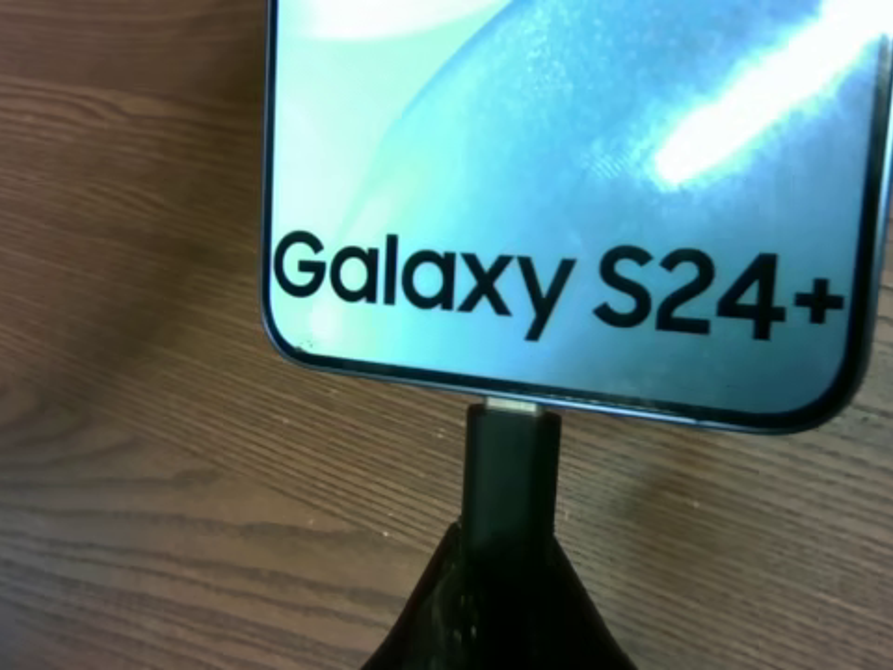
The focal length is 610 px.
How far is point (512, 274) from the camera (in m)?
0.070
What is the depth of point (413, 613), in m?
0.064
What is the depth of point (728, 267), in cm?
6.3
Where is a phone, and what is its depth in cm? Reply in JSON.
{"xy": [581, 175], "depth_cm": 6.7}
